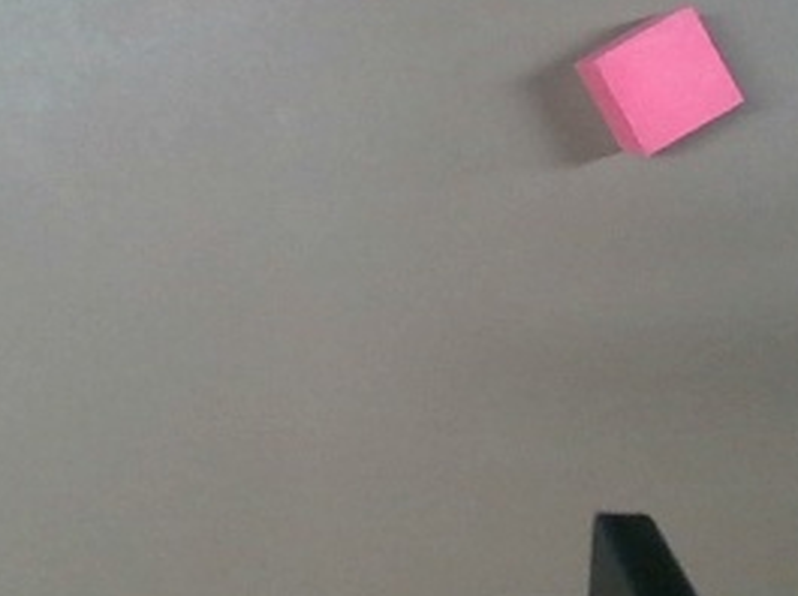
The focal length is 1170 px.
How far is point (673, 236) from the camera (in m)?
0.68
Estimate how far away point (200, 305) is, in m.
0.69
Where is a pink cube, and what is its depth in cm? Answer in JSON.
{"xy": [657, 79], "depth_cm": 61.8}
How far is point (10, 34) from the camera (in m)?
0.69
